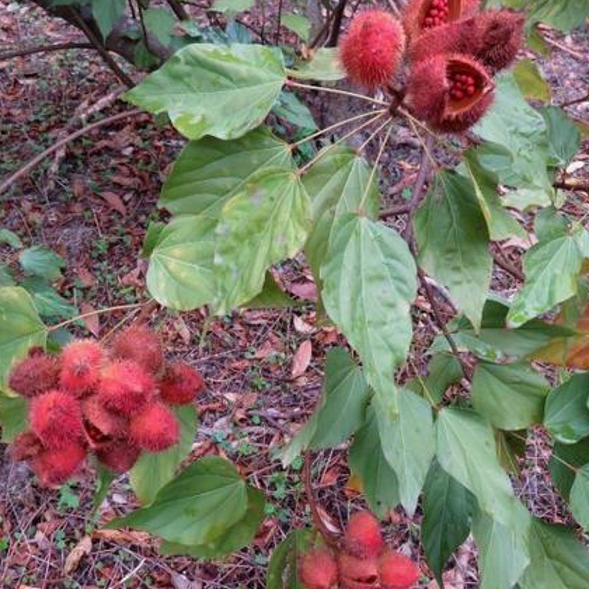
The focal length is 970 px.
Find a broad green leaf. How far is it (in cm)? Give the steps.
Location: (370, 296)
Edge pixels: (358, 216), (389, 401)
Span in pixels = √((389 − 358)² + (401 − 216)²) = 188 px
Real span ≈ 10.2 cm
Depth = focal length × real span ÷ span in pixels = 970 × 10.2 ÷ 188 = 52.6 cm
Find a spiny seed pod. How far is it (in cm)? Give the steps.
Location: (372, 48)
Edge pixels: (365, 86), (380, 10)
Span in pixels = √((380 − 365)² + (86 − 10)²) = 77 px
Real span ≈ 4.3 cm
Depth = focal length × real span ÷ span in pixels = 970 × 4.3 ÷ 77 = 54.2 cm
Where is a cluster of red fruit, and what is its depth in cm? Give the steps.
Location: (100, 403)
Edge pixels: (11, 446), (195, 370)
Span in pixels = √((195 − 11)² + (446 − 370)²) = 199 px
Real span ≈ 11.2 cm
Depth = focal length × real span ÷ span in pixels = 970 × 11.2 ÷ 199 = 54.6 cm
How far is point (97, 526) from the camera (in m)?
1.047
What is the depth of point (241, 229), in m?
0.521
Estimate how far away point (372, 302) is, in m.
0.520
